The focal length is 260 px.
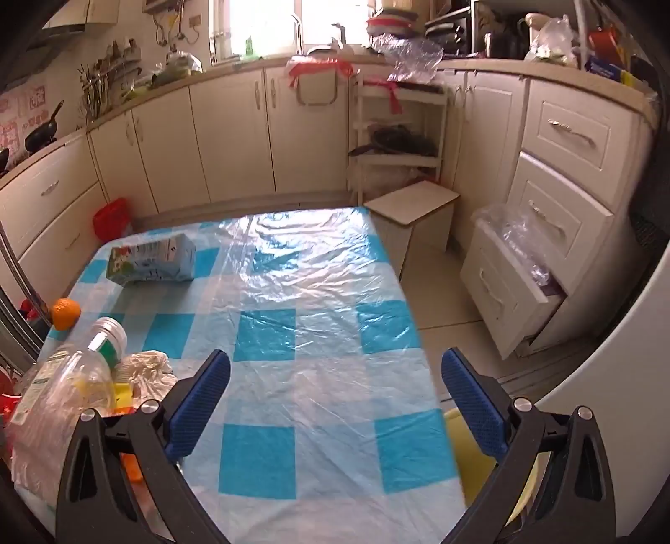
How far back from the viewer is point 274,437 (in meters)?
0.145

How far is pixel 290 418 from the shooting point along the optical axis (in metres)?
0.155

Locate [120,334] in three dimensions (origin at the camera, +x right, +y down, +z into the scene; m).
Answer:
(-0.168, 0.042, 0.147)

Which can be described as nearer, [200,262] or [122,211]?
[200,262]

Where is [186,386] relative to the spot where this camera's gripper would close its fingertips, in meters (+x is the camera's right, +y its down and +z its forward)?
(-0.057, 0.003, -0.050)

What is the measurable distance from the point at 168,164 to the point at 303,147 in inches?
28.06

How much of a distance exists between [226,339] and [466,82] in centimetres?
101.8

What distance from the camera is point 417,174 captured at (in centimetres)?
97.9

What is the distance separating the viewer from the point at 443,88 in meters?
0.740

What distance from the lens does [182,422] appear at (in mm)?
65

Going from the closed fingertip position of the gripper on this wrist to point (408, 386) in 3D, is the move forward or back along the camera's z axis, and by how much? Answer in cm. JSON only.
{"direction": "forward", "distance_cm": 4.2}

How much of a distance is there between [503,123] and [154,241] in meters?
0.853

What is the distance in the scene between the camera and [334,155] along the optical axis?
3.704 ft

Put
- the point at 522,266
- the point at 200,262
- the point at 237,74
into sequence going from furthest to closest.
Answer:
the point at 237,74 → the point at 522,266 → the point at 200,262

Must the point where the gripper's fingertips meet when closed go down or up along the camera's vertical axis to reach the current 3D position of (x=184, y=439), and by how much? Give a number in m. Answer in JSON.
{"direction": "down", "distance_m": 0.017}

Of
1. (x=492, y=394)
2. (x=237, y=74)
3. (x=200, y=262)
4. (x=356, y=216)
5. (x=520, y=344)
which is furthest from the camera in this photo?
(x=237, y=74)

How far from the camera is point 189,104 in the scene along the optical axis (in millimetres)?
841

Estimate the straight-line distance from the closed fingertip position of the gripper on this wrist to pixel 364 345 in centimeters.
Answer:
7.5

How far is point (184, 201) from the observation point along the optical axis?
1.190 metres

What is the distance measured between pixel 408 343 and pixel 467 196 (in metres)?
0.813

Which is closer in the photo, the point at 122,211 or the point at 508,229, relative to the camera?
the point at 508,229

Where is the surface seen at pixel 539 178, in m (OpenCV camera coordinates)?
(0.511, -0.256, 0.453)

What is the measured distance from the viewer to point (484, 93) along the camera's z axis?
55.2cm

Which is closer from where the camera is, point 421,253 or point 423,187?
point 423,187

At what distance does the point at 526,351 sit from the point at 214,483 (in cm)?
83.9

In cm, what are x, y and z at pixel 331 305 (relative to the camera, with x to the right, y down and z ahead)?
(-0.3, 2.2, 23.0)

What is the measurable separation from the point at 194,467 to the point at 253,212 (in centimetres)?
126.5
